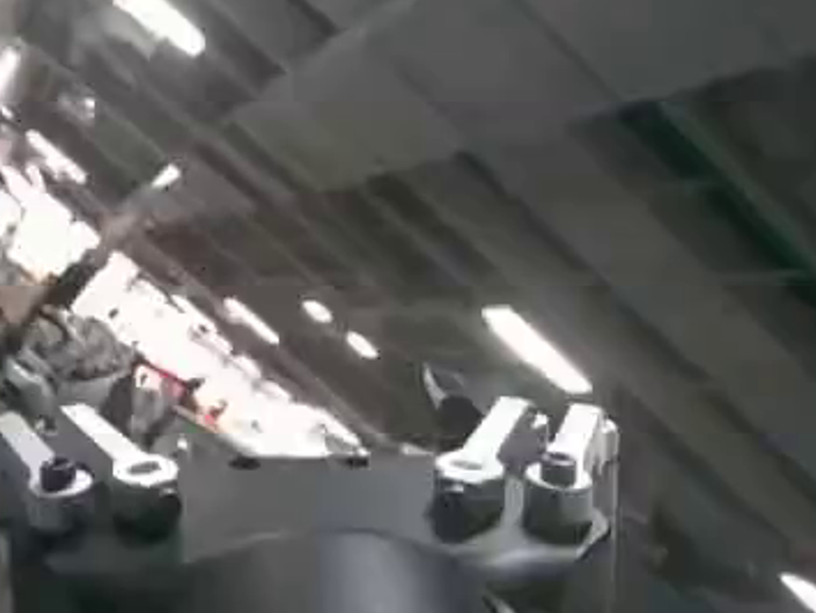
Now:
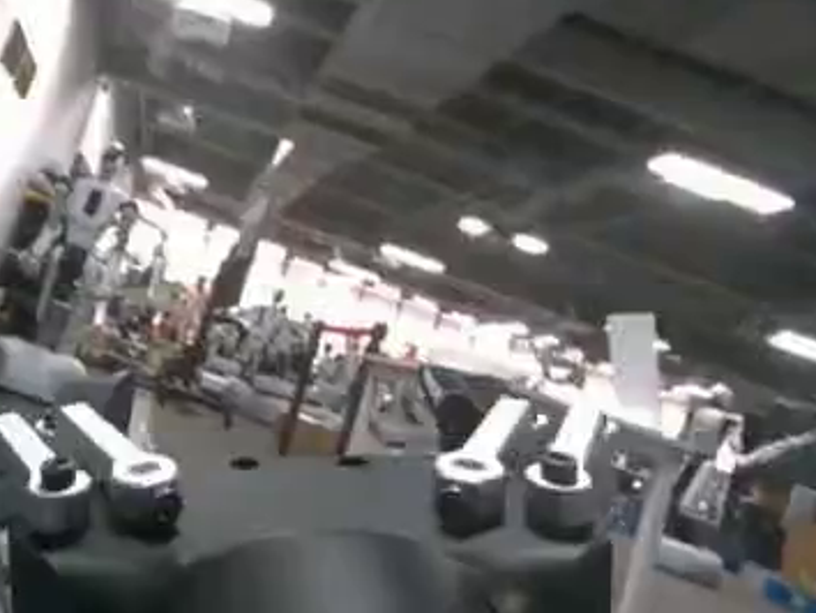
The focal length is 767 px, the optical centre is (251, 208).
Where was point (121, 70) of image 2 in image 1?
[38, 39]
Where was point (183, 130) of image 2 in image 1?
[79, 120]
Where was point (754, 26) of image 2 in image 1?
[610, 225]
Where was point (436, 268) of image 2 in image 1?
[271, 338]
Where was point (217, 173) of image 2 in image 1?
[97, 174]
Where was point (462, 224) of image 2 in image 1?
[307, 305]
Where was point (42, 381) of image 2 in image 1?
out of view
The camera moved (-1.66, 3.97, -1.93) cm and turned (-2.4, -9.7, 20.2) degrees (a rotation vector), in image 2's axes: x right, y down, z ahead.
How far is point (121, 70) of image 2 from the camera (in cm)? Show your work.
In image 1: (38, 39)
Lens distortion: small
Corrected for the turn = (38, 39) rotated by (2.4, 9.7, -20.2) degrees = (120, 72)
Shift in y = 72 - 70 = 2 px, too small to triangulate
Depth by eye ≈ 884.8 cm
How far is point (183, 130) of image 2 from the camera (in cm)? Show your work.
In image 1: (79, 120)
Lens distortion: small
Corrected for the turn = (79, 120) rotated by (2.4, 9.7, -20.2) degrees = (184, 132)
Shift in y = 132 - 130 = 2 px, too small to triangulate
Depth by eye ≈ 957.2 cm
